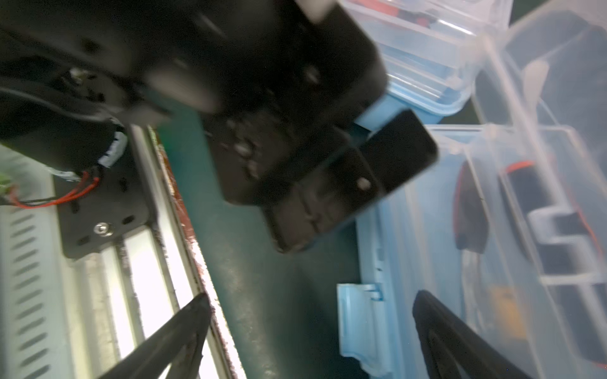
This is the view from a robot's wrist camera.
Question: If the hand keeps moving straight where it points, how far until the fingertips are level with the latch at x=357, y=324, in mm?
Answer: 51 mm

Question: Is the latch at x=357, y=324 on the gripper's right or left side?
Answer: Right

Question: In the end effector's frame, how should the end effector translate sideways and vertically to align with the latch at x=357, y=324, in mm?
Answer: 44 mm to the right / 90 mm down

